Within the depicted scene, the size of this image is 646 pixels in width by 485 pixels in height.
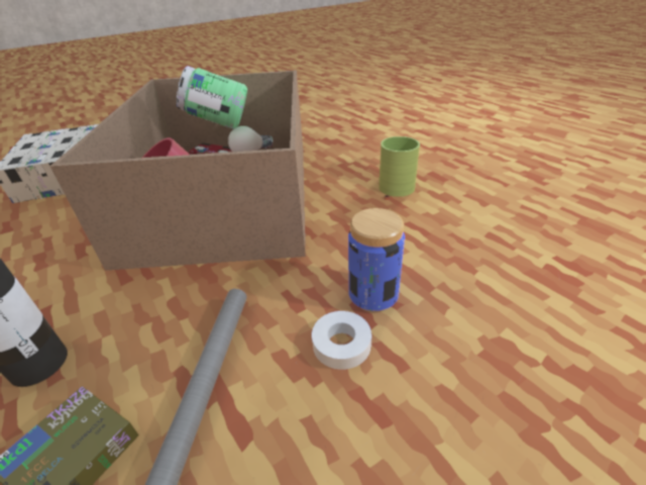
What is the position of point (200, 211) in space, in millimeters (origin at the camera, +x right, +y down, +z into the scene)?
(-166, -42, 512)

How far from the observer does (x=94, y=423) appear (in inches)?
13.73

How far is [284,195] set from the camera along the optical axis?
0.504 m

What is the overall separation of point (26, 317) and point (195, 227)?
0.695 ft

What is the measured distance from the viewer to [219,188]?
49.2 centimetres

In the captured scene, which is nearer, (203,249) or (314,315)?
(314,315)

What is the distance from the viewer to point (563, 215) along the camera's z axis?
621 millimetres

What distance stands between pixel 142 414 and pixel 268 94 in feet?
2.125

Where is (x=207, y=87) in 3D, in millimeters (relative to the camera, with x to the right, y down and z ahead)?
(-205, -275, 672)

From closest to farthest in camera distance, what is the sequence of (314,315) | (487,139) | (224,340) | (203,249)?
(224,340), (314,315), (203,249), (487,139)

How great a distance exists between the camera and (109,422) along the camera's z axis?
13.74 inches

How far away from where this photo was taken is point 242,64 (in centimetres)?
160.8

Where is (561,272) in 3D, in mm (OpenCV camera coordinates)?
(326, 41, 517)

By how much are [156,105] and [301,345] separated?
0.618m

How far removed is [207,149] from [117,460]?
0.608m

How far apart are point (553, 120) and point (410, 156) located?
545 mm

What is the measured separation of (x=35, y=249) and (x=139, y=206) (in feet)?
0.849

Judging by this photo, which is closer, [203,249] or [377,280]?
[377,280]

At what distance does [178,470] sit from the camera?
32.3 centimetres

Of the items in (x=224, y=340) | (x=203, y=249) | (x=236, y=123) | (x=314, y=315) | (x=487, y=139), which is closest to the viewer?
(x=224, y=340)

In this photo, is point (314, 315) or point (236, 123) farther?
point (236, 123)

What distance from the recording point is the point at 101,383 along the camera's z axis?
0.413 meters

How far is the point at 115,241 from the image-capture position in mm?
535
